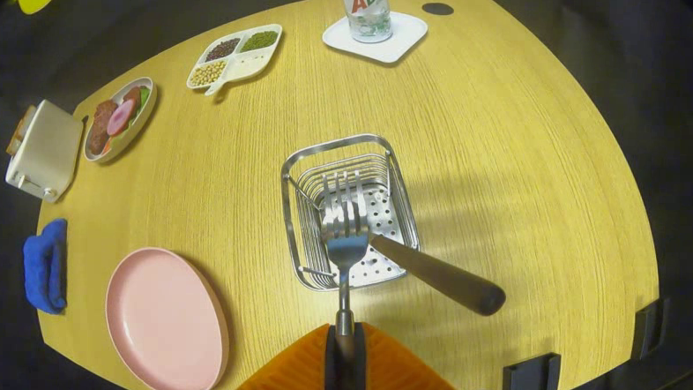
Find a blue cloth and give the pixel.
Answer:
(46, 265)

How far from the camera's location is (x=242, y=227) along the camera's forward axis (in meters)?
0.288

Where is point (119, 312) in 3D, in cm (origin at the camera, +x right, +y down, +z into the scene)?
(-29.0, 16.3, 25.1)

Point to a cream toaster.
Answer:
[43, 150]

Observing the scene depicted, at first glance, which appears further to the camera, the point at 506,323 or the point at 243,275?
the point at 243,275

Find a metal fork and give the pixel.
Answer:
[346,234]

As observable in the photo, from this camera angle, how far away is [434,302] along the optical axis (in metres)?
0.221

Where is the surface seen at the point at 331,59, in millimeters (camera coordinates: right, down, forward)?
(-22, -222, 371)

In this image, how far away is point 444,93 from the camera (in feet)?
1.019

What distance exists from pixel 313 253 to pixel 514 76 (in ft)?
1.150

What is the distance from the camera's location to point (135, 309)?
25.9 cm

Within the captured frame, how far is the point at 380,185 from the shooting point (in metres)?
0.262

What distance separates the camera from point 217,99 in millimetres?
382

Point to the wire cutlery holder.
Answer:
(297, 185)

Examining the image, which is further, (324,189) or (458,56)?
(458,56)

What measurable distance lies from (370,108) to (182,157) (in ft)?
0.845

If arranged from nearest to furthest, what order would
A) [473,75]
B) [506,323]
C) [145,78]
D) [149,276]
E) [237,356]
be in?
1. [506,323]
2. [237,356]
3. [149,276]
4. [473,75]
5. [145,78]

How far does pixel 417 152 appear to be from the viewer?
0.284 m

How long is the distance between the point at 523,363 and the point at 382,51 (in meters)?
0.437

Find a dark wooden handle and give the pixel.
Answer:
(447, 281)

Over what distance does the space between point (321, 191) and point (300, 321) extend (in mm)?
139

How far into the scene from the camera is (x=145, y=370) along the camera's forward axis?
221mm

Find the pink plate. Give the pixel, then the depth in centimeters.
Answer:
[165, 322], 24.9 centimeters
